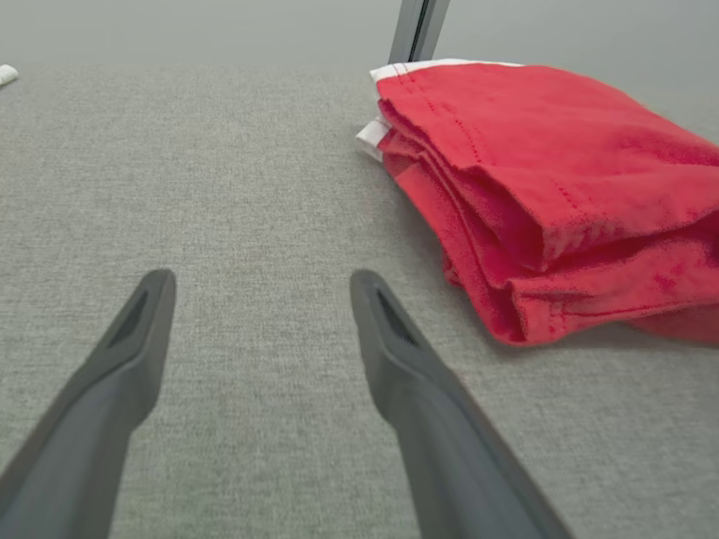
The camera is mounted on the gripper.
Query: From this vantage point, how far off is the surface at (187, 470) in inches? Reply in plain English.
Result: 4.9 inches or so.
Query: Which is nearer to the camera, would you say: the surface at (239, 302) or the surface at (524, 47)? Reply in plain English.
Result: I'd say the surface at (239, 302).
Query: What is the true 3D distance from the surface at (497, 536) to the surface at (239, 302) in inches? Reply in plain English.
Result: It comes to 4.9 inches.
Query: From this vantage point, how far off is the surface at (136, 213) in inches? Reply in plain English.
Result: About 7.4 inches.
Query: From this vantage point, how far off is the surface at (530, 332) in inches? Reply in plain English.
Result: Close to 6.1 inches.
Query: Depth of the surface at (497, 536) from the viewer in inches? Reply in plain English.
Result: Somewhere near 2.3 inches.
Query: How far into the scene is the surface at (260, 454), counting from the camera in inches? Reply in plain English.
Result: 5.3 inches from the camera.
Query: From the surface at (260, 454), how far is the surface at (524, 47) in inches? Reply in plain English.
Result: They're about 28.8 inches apart.
